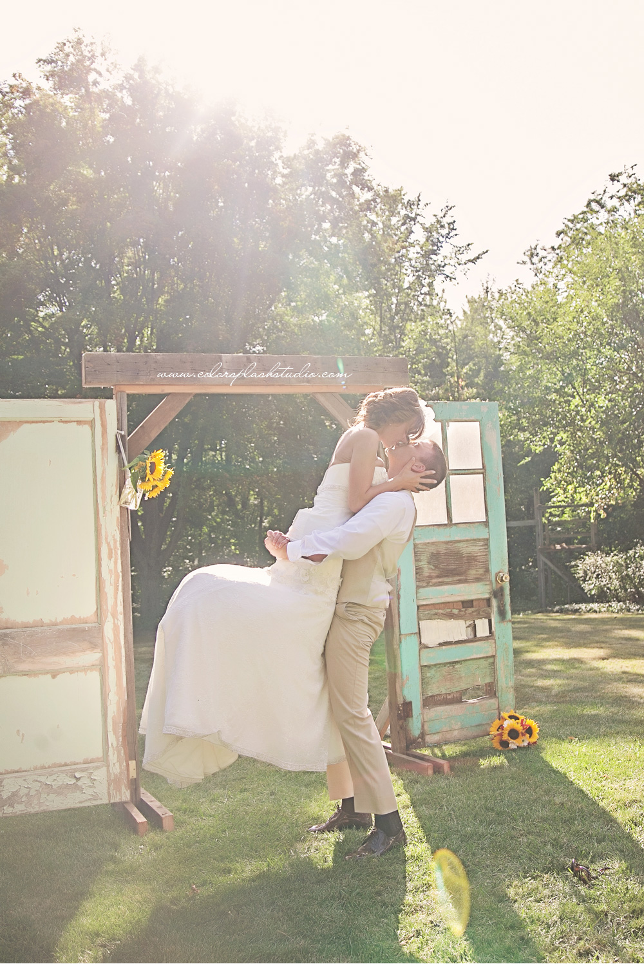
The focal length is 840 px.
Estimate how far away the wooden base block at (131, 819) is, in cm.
443.4
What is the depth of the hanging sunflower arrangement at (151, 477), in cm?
463.3
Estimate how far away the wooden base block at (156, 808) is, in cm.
453.1
